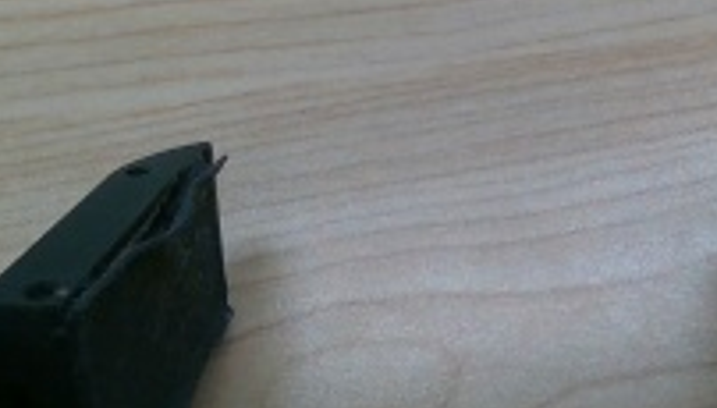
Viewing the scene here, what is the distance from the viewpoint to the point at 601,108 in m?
0.119

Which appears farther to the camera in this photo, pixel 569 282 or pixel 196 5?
pixel 196 5

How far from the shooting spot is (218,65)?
0.130 meters

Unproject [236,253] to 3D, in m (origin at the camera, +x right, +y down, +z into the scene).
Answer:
(-0.018, 0.007, 0.116)

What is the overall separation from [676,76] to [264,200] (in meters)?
0.069

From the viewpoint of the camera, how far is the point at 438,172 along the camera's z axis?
118mm

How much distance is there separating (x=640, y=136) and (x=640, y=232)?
16 mm

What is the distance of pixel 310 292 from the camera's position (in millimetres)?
112

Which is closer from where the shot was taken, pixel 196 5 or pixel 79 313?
pixel 79 313

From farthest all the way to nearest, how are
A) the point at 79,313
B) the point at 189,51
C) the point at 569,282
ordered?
the point at 189,51 → the point at 569,282 → the point at 79,313

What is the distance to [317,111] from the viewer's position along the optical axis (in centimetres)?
12.4

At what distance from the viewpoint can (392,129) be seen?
12.1 cm

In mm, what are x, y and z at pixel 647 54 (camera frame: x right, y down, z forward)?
(48, -25, 122)

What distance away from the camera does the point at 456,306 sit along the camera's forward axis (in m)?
0.109

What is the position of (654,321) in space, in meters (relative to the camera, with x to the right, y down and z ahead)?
(0.042, 0.016, 0.105)

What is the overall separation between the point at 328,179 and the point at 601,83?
47 millimetres

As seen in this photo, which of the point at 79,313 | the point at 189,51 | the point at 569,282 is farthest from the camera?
the point at 189,51

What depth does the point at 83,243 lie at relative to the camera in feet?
0.241

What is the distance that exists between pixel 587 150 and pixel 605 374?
0.034 metres

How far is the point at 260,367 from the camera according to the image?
10.8 centimetres

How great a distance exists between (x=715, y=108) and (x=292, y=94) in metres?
0.068

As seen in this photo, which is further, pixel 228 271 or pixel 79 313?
pixel 228 271
